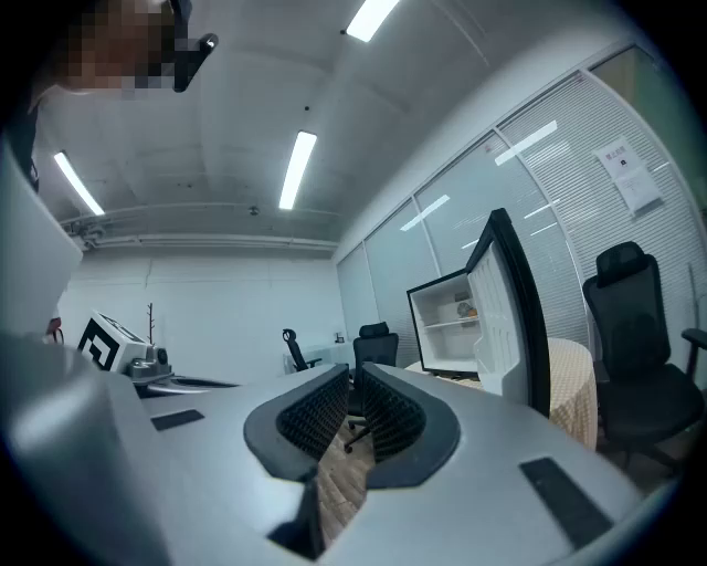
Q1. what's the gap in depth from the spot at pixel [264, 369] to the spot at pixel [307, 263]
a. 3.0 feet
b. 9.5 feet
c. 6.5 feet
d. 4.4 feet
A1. a

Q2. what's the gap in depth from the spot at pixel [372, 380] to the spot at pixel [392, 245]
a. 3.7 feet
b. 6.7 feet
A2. b

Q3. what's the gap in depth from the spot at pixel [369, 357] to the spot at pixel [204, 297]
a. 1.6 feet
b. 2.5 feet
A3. b

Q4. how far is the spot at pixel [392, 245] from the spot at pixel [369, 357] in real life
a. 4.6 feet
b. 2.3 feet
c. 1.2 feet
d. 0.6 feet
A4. a

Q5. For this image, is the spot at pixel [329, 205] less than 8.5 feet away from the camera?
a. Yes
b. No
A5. b

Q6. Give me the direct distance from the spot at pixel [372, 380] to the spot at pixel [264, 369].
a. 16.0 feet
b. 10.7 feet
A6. b

